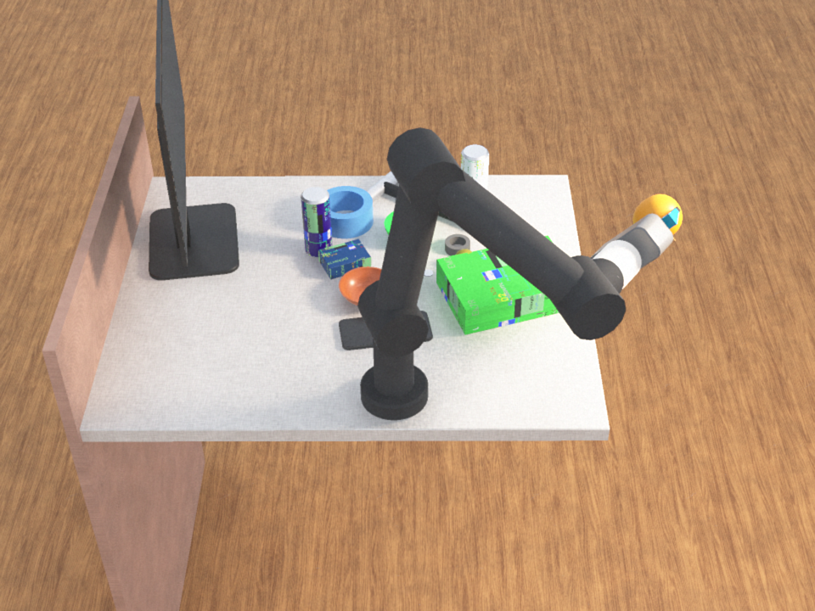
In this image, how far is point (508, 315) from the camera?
2.132 meters

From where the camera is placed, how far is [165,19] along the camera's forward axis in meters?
2.122

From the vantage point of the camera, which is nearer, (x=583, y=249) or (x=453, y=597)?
(x=453, y=597)

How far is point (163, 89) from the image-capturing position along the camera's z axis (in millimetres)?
1917

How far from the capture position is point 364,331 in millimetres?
2127

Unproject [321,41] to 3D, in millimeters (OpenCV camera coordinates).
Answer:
(-344, -1055, 4787)

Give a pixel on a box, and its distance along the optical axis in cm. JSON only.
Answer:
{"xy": [344, 258], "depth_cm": 225.1}

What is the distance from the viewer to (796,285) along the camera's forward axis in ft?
11.888

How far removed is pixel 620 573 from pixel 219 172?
2.023 metres

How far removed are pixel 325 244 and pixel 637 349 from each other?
4.654 feet

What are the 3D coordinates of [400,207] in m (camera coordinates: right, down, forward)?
(-0.011, -0.143, 1.750)

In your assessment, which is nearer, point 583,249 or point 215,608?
point 215,608

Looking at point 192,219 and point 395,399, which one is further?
point 192,219

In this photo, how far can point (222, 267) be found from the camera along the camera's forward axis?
2263 mm

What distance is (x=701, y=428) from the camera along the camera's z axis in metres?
3.186

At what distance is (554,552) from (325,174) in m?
1.713

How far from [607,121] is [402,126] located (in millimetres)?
737

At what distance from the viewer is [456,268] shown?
2178mm
